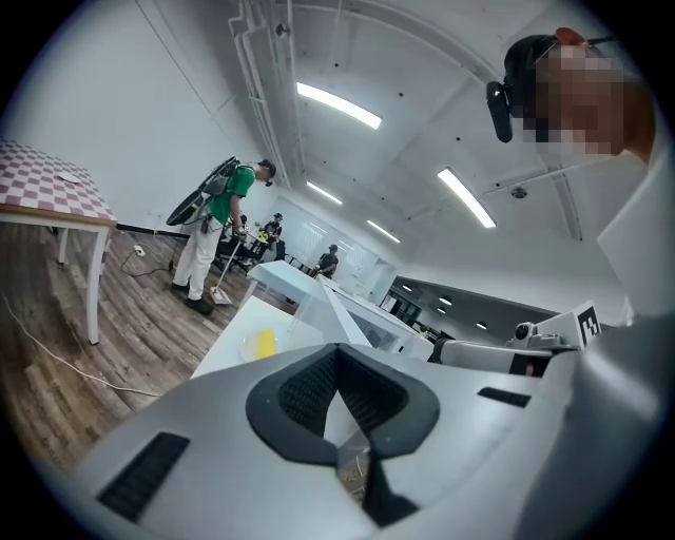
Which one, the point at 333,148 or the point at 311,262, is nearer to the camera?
the point at 333,148

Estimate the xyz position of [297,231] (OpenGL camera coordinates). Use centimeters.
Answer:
(-136.6, 126.2, -549.7)

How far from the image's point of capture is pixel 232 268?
9.463 feet

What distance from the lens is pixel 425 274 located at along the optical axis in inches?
174.38

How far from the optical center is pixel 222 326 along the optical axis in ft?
4.446

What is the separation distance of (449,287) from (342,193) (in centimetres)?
444.7

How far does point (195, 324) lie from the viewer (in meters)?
1.120

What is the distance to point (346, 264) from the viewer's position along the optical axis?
571.4cm

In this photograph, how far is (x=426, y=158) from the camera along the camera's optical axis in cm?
244.9

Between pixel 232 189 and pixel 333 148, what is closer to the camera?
pixel 232 189

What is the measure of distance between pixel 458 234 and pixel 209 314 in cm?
544.9

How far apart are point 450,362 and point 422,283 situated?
5.068 meters

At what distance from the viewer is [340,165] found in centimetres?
420.7

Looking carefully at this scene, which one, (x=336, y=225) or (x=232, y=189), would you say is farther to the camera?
(x=336, y=225)

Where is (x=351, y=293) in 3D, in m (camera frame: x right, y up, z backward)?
(0.050, -0.088, -0.513)

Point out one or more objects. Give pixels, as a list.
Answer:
- door (335,313)

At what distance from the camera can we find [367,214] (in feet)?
18.508

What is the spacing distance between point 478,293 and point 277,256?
5.357 metres
